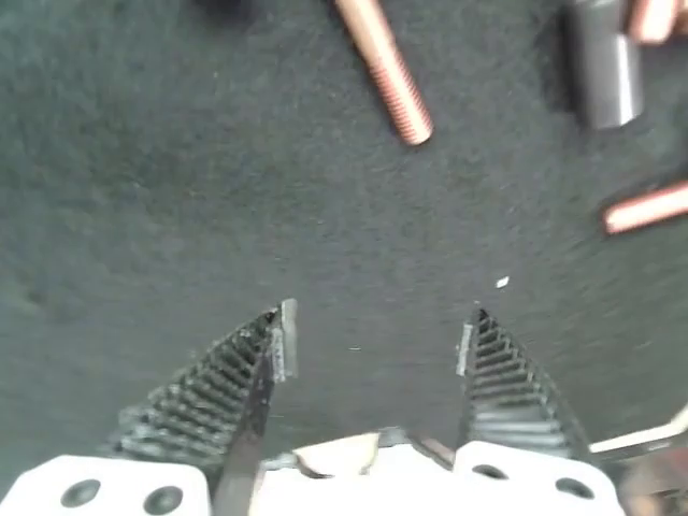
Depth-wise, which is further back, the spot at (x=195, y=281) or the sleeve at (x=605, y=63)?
spot at (x=195, y=281)
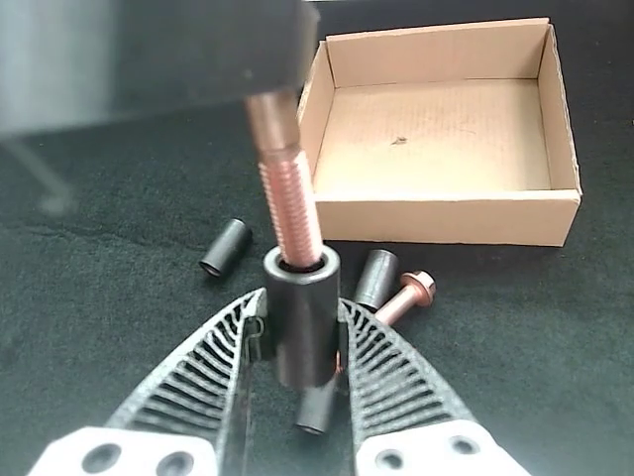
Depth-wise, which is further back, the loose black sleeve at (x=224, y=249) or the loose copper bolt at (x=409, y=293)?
loose black sleeve
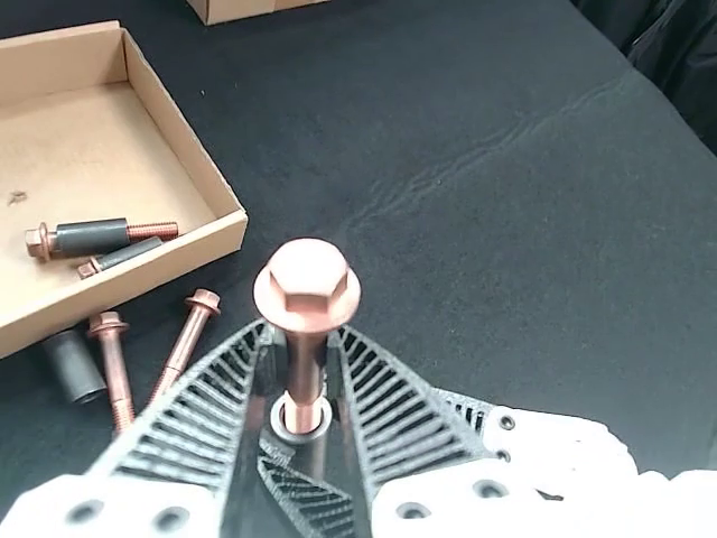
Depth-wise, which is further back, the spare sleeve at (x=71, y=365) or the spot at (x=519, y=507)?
spare sleeve at (x=71, y=365)
